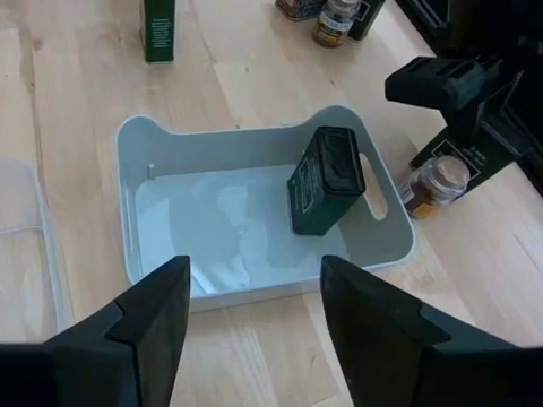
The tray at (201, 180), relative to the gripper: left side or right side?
Left, as far as I can tell.
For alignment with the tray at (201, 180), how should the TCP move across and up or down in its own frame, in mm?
To center the tray at (201, 180) on the tool axis, the gripper moves 29 mm left and 43 mm down.
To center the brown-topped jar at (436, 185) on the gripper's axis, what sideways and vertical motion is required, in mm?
Move the gripper 174 mm right and 39 mm down.
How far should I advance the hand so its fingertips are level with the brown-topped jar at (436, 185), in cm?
20.3 cm.
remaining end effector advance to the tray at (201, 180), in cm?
About 23.1 cm along the axis.
